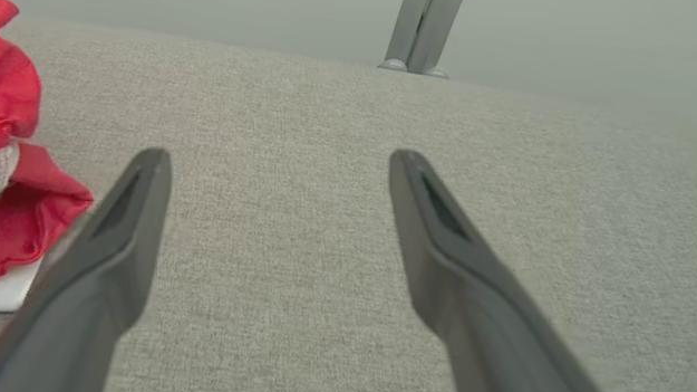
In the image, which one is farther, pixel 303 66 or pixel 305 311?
pixel 303 66

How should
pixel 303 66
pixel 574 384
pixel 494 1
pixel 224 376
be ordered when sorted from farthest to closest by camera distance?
1. pixel 494 1
2. pixel 303 66
3. pixel 224 376
4. pixel 574 384

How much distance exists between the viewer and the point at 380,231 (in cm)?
28.9

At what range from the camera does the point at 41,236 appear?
214 millimetres

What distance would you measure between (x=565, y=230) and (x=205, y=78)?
0.243 metres

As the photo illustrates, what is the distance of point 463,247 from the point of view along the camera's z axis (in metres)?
0.086

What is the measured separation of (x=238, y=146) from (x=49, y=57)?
0.160 m

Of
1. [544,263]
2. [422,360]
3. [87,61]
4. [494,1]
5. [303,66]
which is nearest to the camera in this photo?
[422,360]

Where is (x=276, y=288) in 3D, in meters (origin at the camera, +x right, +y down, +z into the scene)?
(-0.032, 0.041, 0.245)

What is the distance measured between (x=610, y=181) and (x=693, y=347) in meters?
0.125

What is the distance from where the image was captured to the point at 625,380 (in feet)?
0.857

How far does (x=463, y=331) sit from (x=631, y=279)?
0.875ft

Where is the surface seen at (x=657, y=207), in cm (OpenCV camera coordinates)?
(19.3, 0.5, 37.2)

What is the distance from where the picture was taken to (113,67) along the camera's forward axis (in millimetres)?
350

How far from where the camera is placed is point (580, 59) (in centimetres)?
79.2

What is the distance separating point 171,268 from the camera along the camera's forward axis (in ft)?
0.781

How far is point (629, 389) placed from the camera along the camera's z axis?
0.259 metres

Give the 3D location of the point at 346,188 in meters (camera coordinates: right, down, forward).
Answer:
(-0.001, -0.005, 0.307)

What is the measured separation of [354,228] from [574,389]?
8.52 inches

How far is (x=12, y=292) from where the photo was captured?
0.656ft

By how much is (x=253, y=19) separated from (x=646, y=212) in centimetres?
50.8

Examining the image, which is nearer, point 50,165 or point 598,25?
point 50,165

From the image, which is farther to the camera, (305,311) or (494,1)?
(494,1)
